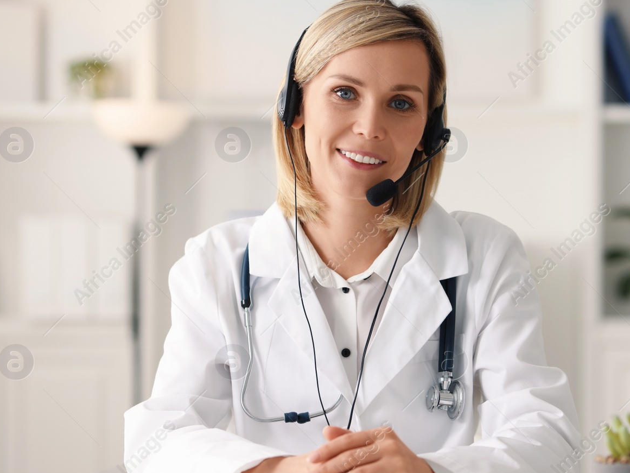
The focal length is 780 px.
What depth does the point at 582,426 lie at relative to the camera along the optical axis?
103 inches

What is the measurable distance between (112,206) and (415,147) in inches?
66.6

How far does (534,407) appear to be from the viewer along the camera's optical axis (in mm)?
1319

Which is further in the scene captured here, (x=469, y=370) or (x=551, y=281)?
(x=551, y=281)

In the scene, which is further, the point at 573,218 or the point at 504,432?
the point at 573,218

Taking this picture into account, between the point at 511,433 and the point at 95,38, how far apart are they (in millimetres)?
2337

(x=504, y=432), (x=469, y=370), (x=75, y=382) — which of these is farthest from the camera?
(x=75, y=382)

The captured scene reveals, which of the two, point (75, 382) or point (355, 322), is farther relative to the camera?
point (75, 382)

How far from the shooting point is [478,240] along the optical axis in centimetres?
159

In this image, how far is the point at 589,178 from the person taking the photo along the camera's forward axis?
266cm

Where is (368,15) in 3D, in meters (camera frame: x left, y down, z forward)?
(-0.10, -0.43, 1.53)

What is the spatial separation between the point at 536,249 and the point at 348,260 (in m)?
1.36

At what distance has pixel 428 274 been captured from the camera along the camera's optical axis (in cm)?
153

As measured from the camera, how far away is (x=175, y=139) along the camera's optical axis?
116 inches

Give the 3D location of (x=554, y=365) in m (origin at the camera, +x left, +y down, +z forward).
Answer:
(-0.88, 0.47, 2.81)

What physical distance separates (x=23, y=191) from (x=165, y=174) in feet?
1.85

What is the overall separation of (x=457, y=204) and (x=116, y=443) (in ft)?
4.96

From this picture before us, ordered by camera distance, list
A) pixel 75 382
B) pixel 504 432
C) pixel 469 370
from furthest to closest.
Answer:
pixel 75 382, pixel 469 370, pixel 504 432

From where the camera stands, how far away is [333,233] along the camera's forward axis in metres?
1.65

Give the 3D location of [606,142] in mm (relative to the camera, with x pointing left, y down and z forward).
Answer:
(-1086, -350, 2877)

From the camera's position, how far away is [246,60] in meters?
2.93

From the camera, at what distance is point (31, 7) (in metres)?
2.94

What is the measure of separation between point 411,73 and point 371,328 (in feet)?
1.66
